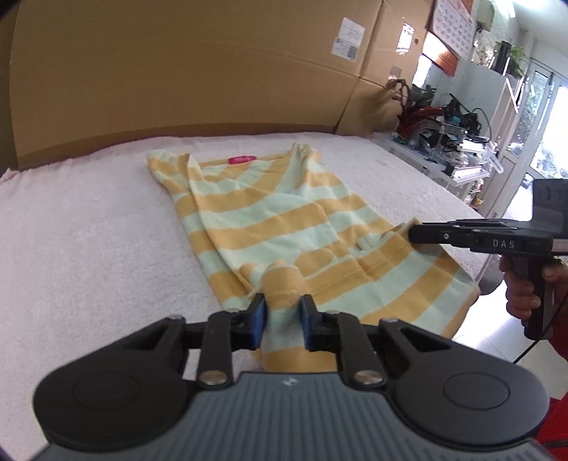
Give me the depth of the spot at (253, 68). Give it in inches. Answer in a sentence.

The camera's distance to the spot at (253, 68) comes out to 14.7 inches.

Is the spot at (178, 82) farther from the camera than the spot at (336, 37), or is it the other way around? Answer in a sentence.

In this photo, of the spot at (178, 82) and the spot at (336, 37), the more distant one is the spot at (336, 37).

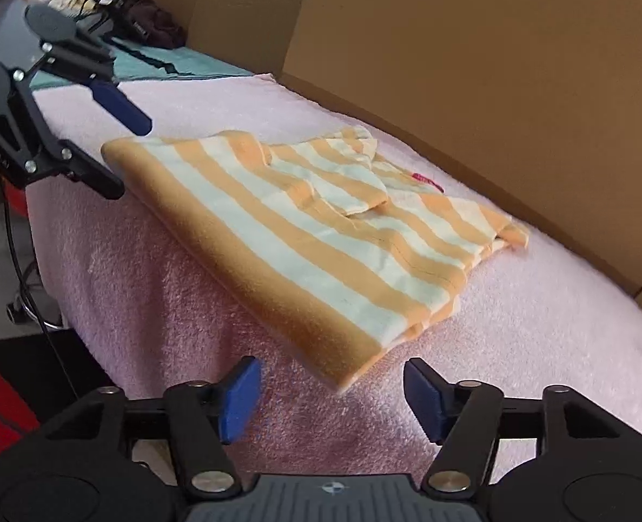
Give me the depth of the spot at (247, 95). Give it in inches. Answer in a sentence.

The camera's distance to the spot at (247, 95) comes out to 21.9 inches.

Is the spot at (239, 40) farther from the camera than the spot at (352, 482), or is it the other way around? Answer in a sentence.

In this photo, of the spot at (239, 40) and the spot at (352, 482), the more distant one is the spot at (239, 40).

